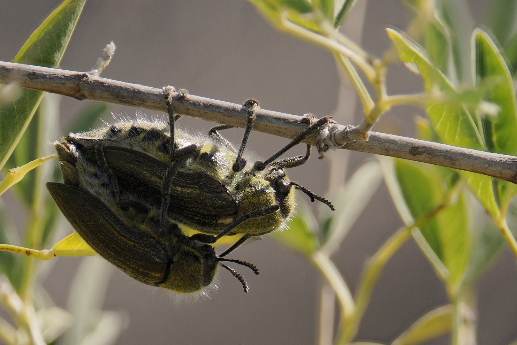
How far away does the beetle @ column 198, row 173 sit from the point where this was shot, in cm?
I'd estimate 6.3 centimetres.

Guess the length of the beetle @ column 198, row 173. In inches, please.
Maybe 1.1 inches.

